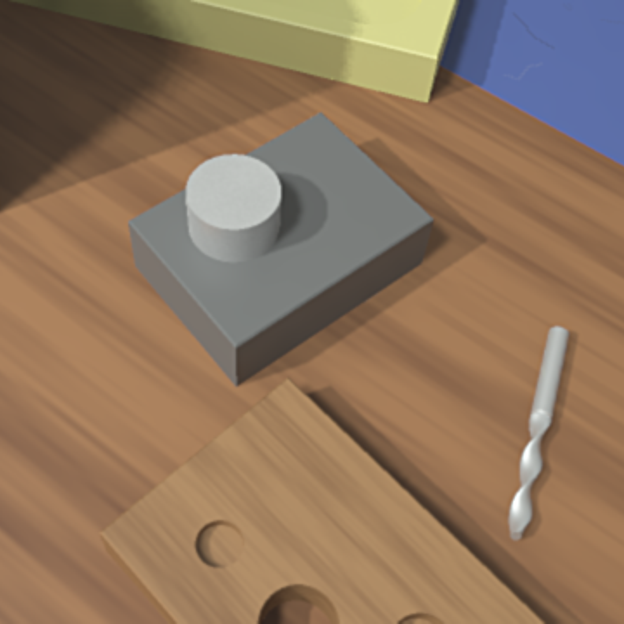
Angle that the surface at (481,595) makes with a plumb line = 90 degrees
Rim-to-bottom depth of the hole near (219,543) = 0.3 cm
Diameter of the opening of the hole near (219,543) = 1.1 cm
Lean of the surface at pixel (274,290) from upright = 90 degrees
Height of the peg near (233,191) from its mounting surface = 1.4 cm
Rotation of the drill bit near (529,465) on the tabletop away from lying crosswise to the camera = 72 degrees
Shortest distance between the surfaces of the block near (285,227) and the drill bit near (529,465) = 3.8 cm
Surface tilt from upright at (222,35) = 0 degrees
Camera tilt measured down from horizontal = 58 degrees
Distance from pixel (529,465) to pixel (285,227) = 8.3 cm
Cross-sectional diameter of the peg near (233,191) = 2.3 cm
